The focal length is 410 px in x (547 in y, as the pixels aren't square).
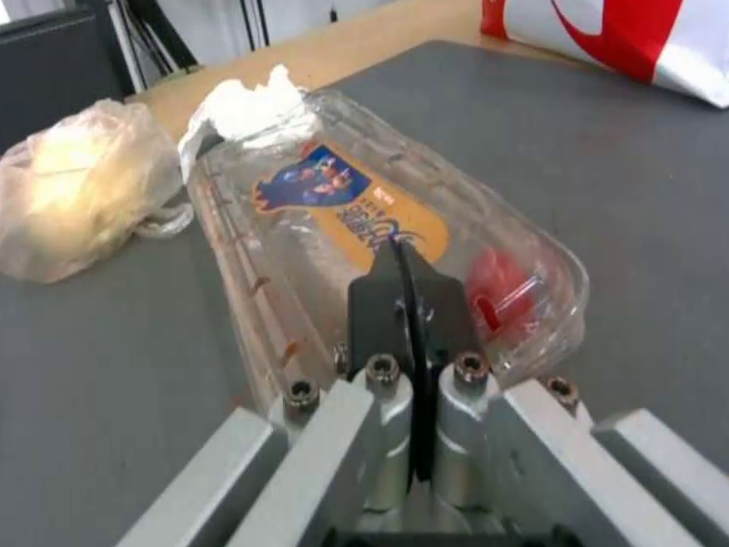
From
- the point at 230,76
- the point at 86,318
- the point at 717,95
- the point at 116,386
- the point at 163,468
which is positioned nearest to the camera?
the point at 163,468

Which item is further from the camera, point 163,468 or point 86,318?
point 86,318

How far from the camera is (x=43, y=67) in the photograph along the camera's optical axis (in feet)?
1.396

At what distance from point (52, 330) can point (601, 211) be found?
30.0 cm

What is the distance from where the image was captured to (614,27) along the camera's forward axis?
29.2 centimetres

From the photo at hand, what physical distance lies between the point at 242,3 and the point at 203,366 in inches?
109.92

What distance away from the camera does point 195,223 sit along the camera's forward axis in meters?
0.271

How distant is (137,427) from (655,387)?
0.655 feet

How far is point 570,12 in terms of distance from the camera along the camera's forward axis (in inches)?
12.85

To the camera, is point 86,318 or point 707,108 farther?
point 707,108

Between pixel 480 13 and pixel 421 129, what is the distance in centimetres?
32.6

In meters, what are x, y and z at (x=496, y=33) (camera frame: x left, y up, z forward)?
(-0.149, 0.203, 0.456)

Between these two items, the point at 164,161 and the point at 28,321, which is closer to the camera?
the point at 28,321

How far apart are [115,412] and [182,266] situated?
8.3 cm

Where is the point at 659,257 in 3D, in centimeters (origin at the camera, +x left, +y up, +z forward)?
(-13.6, 0.5, 18.6)

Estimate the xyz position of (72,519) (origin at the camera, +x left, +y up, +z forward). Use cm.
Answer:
(10.5, -6.6, 14.3)

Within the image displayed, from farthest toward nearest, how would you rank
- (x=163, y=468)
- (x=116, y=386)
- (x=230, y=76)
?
1. (x=230, y=76)
2. (x=116, y=386)
3. (x=163, y=468)

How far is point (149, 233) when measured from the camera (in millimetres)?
265

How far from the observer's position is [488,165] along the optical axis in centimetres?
26.5

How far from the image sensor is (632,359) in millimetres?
153

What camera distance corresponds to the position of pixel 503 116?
31.3 centimetres

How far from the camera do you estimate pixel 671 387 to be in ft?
0.469

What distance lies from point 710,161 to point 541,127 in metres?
0.098
